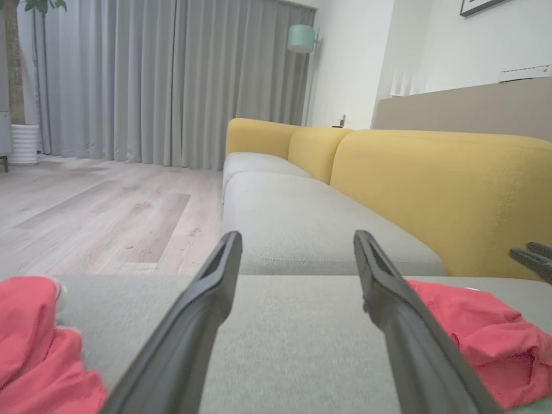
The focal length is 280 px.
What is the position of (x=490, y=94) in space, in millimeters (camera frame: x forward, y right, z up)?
(1019, 827, 439)

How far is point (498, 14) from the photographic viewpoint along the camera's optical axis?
50.00 inches

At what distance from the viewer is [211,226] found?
1.71 metres

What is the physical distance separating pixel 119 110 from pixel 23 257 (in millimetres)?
2681

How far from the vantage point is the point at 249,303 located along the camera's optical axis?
0.36 m

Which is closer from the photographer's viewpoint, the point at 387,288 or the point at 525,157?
the point at 387,288

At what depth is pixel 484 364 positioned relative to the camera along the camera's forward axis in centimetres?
24.5

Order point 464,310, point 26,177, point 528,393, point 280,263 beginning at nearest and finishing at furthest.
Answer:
point 528,393, point 464,310, point 280,263, point 26,177

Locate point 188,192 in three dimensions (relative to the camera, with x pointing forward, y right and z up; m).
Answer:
(2.448, -0.732, 0.122)

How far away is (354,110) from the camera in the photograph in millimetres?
2182

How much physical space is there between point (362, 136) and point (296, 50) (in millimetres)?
2229

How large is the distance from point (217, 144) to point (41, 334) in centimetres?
354.9

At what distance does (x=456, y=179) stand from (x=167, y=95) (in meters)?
3.39

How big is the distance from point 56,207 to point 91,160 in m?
1.90

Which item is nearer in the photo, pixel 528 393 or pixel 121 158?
pixel 528 393

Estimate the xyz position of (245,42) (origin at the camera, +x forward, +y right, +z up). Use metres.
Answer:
(3.405, -0.350, 1.940)

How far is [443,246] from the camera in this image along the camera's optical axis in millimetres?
773

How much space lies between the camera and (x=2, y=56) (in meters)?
2.55

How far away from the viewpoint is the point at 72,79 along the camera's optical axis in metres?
3.19

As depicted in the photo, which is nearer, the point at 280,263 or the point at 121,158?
the point at 280,263

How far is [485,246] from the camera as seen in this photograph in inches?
26.15

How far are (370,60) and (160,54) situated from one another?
2441 mm

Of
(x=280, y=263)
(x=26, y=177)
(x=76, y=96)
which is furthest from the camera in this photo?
(x=76, y=96)
